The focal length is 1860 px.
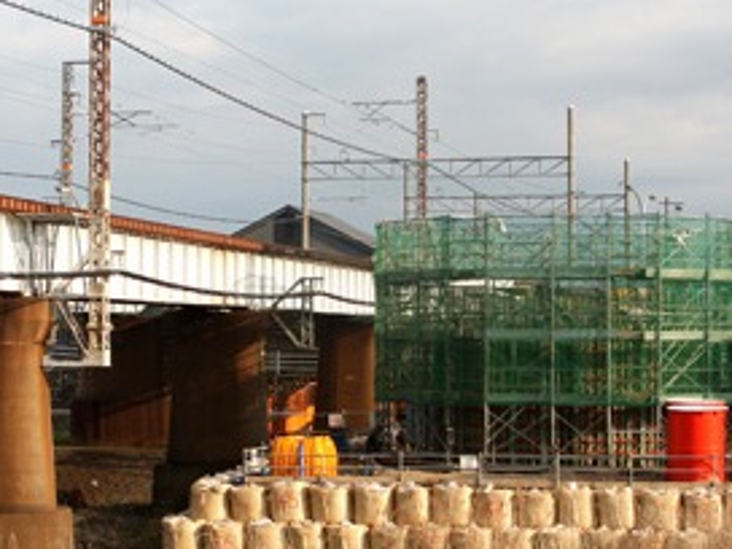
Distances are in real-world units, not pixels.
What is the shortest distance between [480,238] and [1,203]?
15.2m

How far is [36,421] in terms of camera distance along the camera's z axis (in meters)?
42.0

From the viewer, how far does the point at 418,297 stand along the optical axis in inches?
2125

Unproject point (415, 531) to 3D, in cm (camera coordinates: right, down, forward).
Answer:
(111, 572, 4135)

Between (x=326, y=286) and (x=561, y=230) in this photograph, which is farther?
(x=326, y=286)

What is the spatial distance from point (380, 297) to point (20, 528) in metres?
17.3

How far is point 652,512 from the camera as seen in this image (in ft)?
134

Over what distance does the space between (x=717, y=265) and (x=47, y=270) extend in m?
18.5

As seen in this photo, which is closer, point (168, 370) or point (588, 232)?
point (588, 232)

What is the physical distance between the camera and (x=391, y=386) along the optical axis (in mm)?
54126

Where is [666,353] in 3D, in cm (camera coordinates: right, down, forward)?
(804, 213, 4996)

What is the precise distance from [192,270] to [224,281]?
9.20 ft

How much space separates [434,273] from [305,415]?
68.0 feet

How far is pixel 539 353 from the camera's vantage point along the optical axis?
166 ft

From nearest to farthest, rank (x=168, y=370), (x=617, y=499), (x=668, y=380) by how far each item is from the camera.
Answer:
(x=617, y=499) < (x=668, y=380) < (x=168, y=370)

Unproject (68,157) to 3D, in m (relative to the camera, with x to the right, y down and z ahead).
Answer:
(-9.55, -3.76, 59.46)

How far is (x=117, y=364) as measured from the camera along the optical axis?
239ft

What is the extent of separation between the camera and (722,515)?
4077 cm

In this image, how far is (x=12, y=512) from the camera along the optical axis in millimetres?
41070

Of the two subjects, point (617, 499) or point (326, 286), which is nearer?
point (617, 499)

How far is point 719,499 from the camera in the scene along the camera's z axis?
4080cm

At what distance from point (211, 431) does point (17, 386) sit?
62.8ft

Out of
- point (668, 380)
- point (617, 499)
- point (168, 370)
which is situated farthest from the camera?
point (168, 370)
